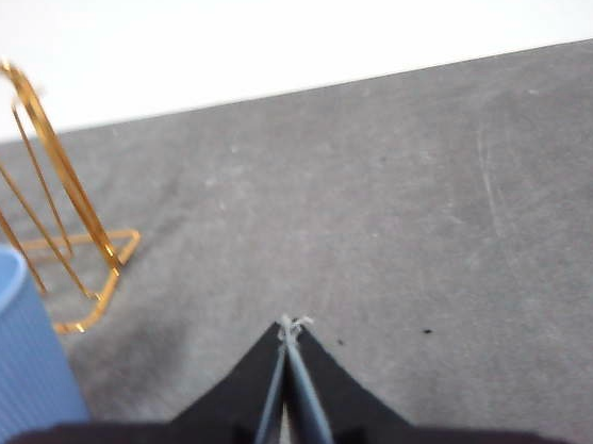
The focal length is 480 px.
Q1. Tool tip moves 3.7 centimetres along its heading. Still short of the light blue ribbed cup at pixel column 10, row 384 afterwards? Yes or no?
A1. Yes.

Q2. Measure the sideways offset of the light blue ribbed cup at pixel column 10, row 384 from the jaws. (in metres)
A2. left 0.128

